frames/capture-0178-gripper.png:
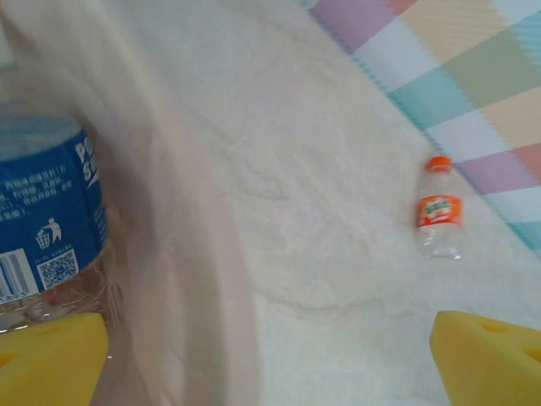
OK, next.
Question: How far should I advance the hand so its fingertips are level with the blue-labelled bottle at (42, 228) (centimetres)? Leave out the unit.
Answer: 1.7

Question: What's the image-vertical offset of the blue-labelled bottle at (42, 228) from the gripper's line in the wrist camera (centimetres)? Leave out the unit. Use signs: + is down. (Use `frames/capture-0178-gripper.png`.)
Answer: -2.3

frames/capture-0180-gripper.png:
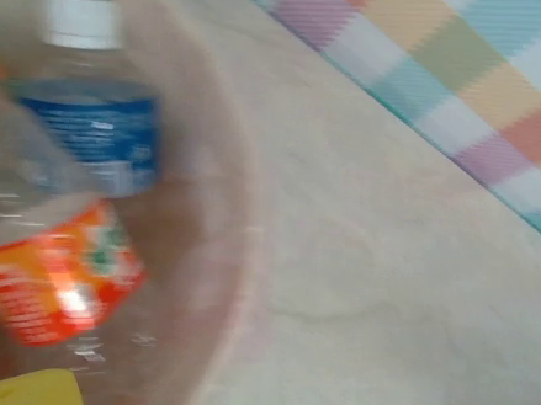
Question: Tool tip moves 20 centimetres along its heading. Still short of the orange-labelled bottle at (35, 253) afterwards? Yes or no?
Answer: no

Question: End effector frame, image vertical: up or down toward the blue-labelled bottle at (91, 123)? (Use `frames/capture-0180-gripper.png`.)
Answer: up

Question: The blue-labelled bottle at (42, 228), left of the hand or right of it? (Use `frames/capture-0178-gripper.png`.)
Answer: left

